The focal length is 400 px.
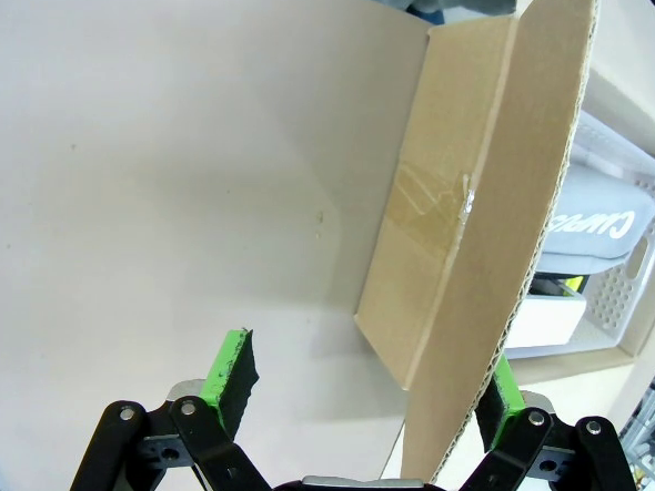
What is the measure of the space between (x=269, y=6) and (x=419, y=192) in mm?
170

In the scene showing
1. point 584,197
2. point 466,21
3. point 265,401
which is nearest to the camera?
point 466,21

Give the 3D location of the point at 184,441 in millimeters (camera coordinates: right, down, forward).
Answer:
(-34, 46, 83)

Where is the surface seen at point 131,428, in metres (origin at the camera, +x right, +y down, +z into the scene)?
(-0.049, 0.046, 0.086)

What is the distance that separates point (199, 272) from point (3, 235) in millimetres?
165

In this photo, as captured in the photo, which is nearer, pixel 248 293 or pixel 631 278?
pixel 248 293

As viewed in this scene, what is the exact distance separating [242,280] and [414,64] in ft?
0.71

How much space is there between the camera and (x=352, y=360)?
366 millimetres

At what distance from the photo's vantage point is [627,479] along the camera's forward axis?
0.208ft

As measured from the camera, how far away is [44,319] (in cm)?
27.0

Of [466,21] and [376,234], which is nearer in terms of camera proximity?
[466,21]

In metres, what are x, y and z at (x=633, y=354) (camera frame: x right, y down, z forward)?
(0.370, 0.132, 0.375)

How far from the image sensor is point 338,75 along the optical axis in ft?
0.91

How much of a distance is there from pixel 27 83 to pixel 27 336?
204 millimetres

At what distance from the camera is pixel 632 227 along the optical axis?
320mm

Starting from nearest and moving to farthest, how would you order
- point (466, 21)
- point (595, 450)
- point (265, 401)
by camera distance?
point (595, 450) → point (466, 21) → point (265, 401)

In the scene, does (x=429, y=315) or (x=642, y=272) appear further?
(x=642, y=272)

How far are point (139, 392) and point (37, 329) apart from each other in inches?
4.20

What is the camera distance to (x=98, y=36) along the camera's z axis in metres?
0.22

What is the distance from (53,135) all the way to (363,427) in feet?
1.31

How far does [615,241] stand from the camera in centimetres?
32.1

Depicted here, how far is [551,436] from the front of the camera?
0.09 m

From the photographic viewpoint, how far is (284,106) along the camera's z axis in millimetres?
274
